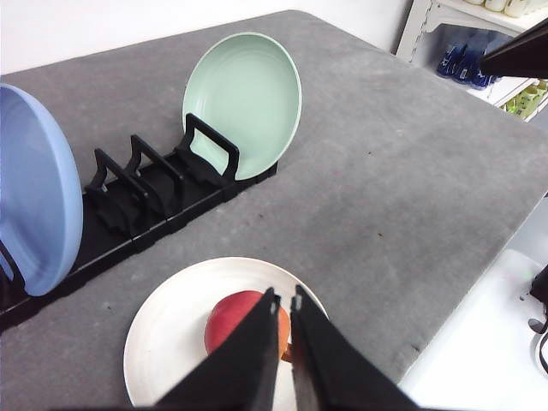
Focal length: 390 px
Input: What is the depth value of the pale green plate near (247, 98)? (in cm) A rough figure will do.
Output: 57 centimeters
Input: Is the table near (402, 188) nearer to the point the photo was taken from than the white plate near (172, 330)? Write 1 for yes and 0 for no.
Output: 0
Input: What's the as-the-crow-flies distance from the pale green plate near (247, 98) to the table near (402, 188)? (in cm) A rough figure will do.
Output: 28 centimeters
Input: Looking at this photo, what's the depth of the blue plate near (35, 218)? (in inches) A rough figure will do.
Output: 16 inches
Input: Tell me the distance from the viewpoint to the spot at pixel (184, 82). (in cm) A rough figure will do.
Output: 76 centimeters
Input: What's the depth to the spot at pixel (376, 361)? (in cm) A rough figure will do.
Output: 42 centimeters
